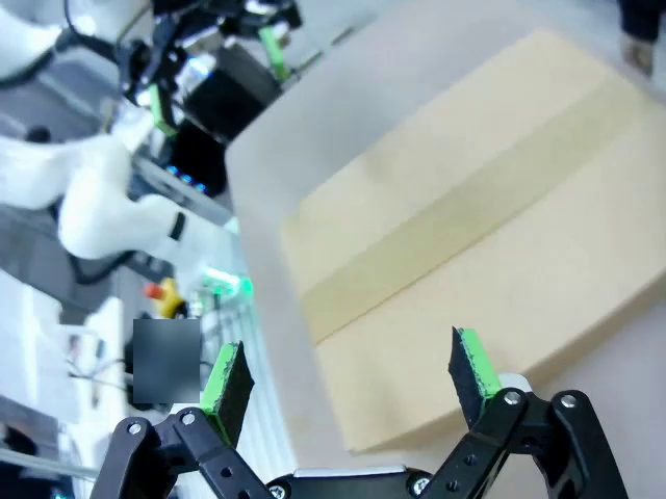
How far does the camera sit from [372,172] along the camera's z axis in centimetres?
32.6

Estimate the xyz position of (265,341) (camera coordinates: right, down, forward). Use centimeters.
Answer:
(-8.9, 10.9, 48.0)

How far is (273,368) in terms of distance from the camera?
1.502ft

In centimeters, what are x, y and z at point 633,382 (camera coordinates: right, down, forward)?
(23.9, 9.9, 22.1)

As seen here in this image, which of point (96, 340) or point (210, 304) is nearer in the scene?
point (210, 304)

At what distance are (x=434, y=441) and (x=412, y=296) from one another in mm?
153

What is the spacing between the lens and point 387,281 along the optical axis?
275mm

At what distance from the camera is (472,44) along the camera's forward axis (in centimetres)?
45.9

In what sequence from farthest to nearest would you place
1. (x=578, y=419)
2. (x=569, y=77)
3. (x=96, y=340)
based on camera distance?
1. (x=96, y=340)
2. (x=569, y=77)
3. (x=578, y=419)

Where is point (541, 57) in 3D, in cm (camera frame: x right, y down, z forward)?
(18.3, -17.7, 26.4)

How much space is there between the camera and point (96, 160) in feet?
1.81

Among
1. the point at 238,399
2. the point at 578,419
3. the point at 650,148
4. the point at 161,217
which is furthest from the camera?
the point at 161,217

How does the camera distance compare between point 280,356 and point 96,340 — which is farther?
point 96,340

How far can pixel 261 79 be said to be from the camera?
1845 millimetres

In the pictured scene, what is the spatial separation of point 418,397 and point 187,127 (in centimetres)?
221.5

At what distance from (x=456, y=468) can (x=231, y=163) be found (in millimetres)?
705

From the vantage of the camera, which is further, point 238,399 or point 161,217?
point 161,217

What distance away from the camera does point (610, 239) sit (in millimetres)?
186

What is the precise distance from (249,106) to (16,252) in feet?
8.34

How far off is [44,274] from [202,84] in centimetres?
243.9

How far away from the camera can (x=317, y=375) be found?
411 millimetres

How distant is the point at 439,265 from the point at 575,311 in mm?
98

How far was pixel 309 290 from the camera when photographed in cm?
32.4
